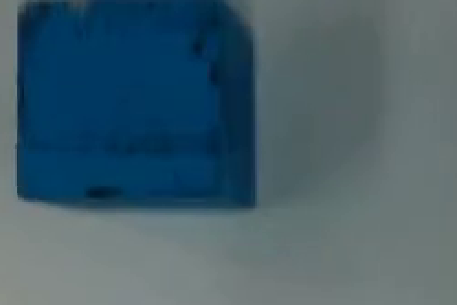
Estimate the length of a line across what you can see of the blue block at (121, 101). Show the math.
Real span ~ 6.1 cm
Edge pixels: (19, 101), (252, 101)
Span in the image = 252 - 19 = 233 px
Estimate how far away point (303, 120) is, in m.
0.305
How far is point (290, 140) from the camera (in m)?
0.305
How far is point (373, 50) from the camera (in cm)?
30.3
